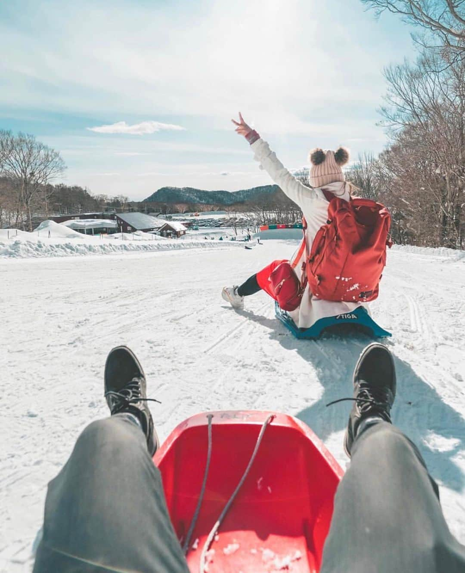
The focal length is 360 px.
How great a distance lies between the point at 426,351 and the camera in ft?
8.63

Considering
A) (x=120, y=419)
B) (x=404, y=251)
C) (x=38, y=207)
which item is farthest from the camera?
(x=38, y=207)

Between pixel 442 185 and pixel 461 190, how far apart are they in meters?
1.48

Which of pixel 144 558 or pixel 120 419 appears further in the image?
pixel 120 419

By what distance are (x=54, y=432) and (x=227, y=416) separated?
874 mm

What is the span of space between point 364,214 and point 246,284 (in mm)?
1584

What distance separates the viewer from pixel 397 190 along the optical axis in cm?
2269

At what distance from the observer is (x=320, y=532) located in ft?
3.84

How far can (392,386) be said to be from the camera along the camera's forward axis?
65.0 inches

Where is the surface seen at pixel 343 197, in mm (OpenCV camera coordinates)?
(824, -662, 2652)

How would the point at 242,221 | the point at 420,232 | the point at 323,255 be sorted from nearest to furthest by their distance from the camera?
the point at 323,255
the point at 420,232
the point at 242,221

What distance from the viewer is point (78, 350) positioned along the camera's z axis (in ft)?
8.85

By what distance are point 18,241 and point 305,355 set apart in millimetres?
10913

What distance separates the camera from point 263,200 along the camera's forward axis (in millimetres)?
67125

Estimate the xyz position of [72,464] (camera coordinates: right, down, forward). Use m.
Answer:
(-0.44, 0.49, 0.99)

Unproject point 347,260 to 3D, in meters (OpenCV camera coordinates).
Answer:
(0.79, -0.18, 2.46)

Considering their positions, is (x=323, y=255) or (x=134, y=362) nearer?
(x=134, y=362)

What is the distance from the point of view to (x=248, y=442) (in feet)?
4.46

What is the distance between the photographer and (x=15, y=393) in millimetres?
2051

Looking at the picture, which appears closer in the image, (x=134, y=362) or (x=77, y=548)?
(x=77, y=548)

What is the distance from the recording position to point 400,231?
86.0 feet

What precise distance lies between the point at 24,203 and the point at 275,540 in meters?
43.0

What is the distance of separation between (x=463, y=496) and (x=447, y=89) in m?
17.4
